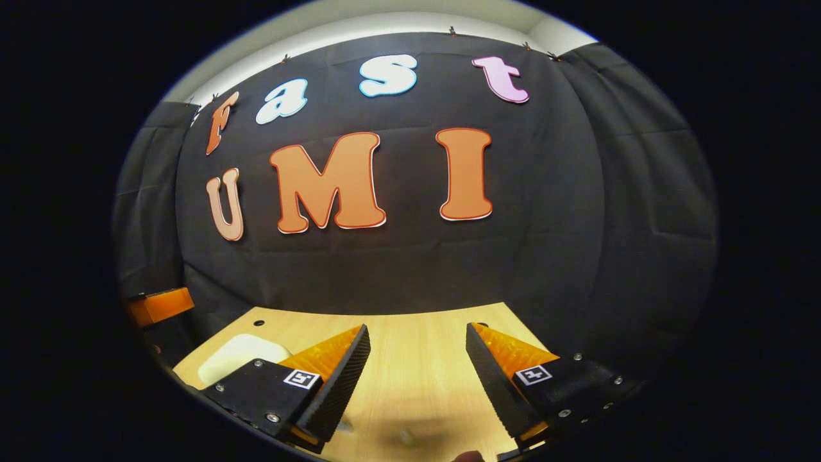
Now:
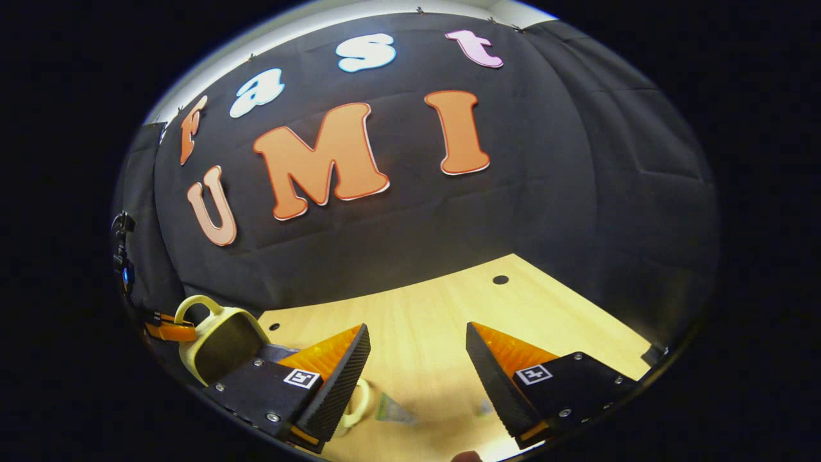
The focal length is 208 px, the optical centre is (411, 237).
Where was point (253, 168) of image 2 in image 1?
[267, 178]
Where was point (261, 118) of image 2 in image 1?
[281, 130]
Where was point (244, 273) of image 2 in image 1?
[243, 269]
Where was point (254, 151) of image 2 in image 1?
[269, 162]
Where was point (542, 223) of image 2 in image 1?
[539, 276]
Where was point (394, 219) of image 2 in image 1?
[385, 253]
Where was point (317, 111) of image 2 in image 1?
[331, 134]
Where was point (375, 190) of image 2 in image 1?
[372, 224]
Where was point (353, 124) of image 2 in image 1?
[360, 155]
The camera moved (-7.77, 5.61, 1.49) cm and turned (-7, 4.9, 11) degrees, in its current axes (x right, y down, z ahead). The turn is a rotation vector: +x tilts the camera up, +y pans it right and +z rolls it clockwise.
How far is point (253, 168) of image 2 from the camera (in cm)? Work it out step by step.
Match in image 1: (267, 178)
Lens distortion: too large to triangulate
Depth ≈ 44.5 cm
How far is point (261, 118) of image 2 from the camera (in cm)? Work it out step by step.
Match in image 1: (281, 130)
Lens distortion: too large to triangulate
Depth ≈ 38.6 cm
